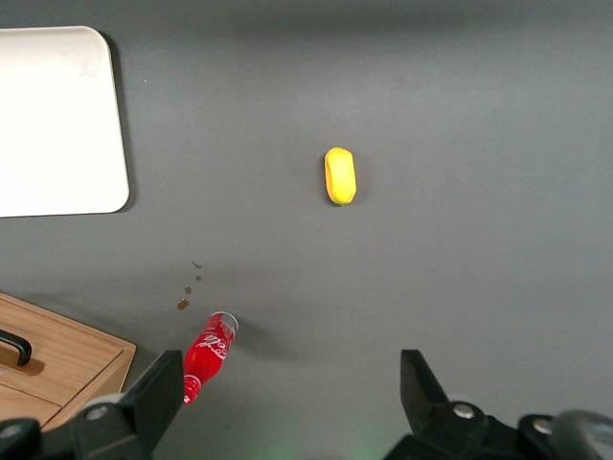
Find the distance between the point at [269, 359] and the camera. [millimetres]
~634 millimetres

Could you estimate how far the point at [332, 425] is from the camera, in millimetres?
~661 millimetres

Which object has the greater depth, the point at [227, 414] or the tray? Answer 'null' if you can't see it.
The point at [227, 414]

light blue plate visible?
No

